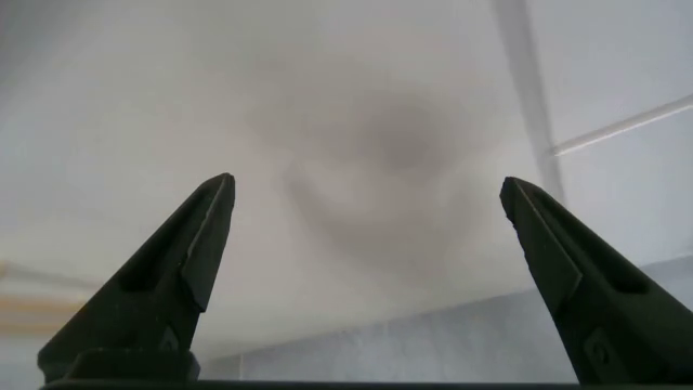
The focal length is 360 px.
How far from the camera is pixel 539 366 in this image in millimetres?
595
